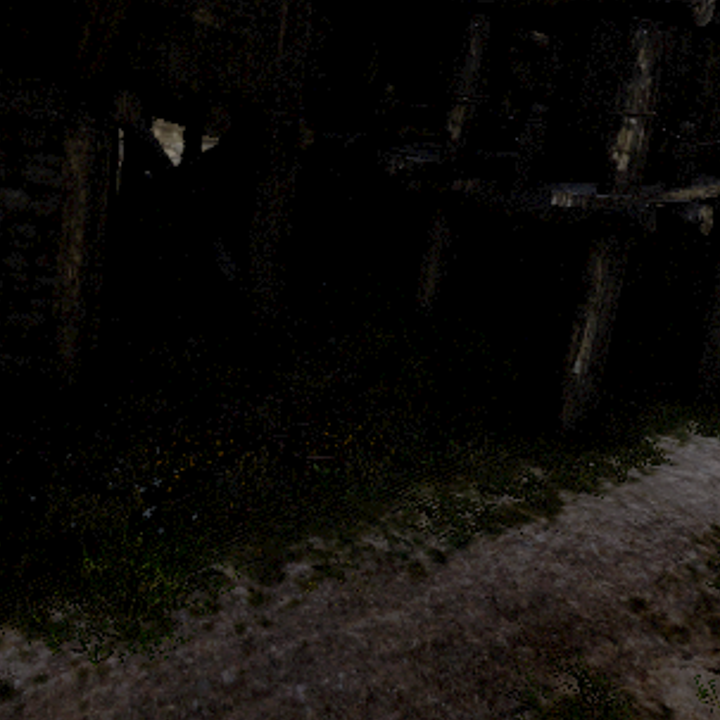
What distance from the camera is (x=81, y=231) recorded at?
281 inches

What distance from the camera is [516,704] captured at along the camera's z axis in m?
4.43

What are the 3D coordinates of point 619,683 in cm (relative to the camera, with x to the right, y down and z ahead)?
(158, 192, 462)

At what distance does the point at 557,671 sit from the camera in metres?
4.68

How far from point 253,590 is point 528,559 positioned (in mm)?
1932

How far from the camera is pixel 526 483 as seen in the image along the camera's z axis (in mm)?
6509

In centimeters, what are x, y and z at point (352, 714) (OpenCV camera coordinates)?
(0, 185, 430)

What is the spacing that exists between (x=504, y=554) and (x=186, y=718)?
241cm

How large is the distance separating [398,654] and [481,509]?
1.59m

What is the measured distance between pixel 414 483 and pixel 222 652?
2436 mm

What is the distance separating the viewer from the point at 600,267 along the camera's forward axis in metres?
7.45

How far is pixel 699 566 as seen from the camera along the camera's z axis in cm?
566

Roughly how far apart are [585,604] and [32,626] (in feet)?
11.2

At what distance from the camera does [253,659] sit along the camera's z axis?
4582 millimetres

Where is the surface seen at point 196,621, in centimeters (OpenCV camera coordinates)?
(-92, 152, 489)

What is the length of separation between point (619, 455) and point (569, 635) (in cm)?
256

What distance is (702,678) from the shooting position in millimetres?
4664

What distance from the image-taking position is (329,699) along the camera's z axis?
4.37 m
